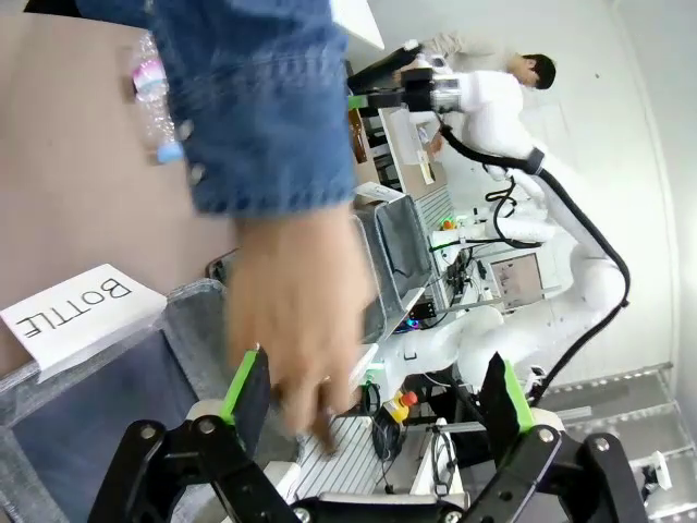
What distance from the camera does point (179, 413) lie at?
1.296 ft

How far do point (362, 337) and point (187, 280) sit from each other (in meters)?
0.347

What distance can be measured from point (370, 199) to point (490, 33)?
291.1 cm

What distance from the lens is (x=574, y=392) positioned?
3.353 m

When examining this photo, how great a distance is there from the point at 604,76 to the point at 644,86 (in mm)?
370

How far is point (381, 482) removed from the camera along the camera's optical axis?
3.491 feet

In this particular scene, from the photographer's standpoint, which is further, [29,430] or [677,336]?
[677,336]

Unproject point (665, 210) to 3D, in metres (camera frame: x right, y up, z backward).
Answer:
(2.753, 0.489, -2.610)

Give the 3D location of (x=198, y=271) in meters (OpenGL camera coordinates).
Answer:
(-0.188, -0.006, -0.473)

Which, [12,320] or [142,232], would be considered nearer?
[12,320]

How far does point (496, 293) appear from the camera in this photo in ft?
9.416

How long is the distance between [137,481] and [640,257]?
12.559 feet

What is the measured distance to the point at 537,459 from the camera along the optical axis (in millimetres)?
80

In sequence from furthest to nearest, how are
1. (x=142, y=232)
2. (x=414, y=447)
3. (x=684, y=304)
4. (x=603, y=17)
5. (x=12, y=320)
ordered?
1. (x=684, y=304)
2. (x=603, y=17)
3. (x=414, y=447)
4. (x=142, y=232)
5. (x=12, y=320)

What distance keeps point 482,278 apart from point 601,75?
203.7 centimetres

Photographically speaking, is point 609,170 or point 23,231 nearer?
point 23,231

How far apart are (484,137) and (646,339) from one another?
3623mm

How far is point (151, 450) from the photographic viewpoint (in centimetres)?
8.8

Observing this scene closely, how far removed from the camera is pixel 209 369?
1.397ft

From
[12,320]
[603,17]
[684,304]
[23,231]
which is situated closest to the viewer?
[12,320]

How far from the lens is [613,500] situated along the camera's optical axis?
64 mm

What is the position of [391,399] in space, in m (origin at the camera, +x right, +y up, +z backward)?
(0.123, -0.379, -1.086)

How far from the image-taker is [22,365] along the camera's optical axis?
25.3cm
